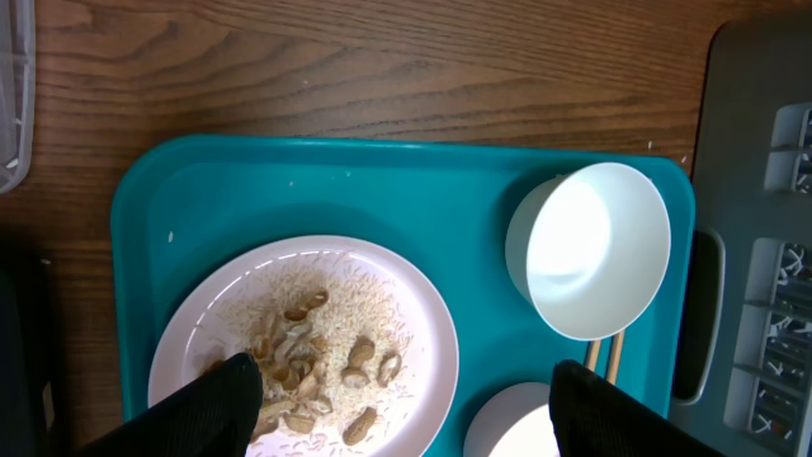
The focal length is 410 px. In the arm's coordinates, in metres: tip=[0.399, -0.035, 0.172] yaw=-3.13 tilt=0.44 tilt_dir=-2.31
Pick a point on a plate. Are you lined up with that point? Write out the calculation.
Plate: at (357, 268)
Where the gripper would land: (323, 250)
Gap right in the image ≈ 0.022 m
Gap up in the image ≈ -0.013 m
Image right, in the arm's axes = (cos(yaw), sin(yaw)) = (cos(-3.13), sin(-3.13)) = (-1.000, -0.012)
Image up, in the arm's axes = (-sin(yaw), cos(yaw)) = (0.012, -1.000)
Move = gap right * image right + gap up * image up = 0.022 * (-1.000, -0.012) + (-0.013) * (0.012, -1.000) = (-0.022, 0.013) m
New position = tip + move = (0.399, -0.035) + (-0.022, 0.013) = (0.377, -0.022) m
Distance to move = sqrt((-0.022)^2 + 0.013^2) = 0.026 m
Lined up (within 0.02 m)? 0.026 >= 0.02, so no
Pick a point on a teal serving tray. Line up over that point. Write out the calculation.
Teal serving tray: at (235, 192)
Where the gripper would land: (323, 250)
Gap right in the image ≈ -0.048 m
Gap up in the image ≈ 0.034 m
Image right, in the arm's axes = (cos(yaw), sin(yaw)) = (cos(-3.13), sin(-3.13)) = (-1.000, -0.012)
Image up, in the arm's axes = (-sin(yaw), cos(yaw)) = (0.012, -1.000)
Move = gap right * image right + gap up * image up = -0.048 * (-1.000, -0.012) + 0.034 * (0.012, -1.000) = (0.048, -0.033) m
New position = tip + move = (0.399, -0.035) + (0.048, -0.033) = (0.447, -0.068) m
Distance to move = sqrt(0.048^2 + (-0.033)^2) = 0.058 m
Lined up before moving (within 0.02 m)? 0.058 >= 0.02, so no
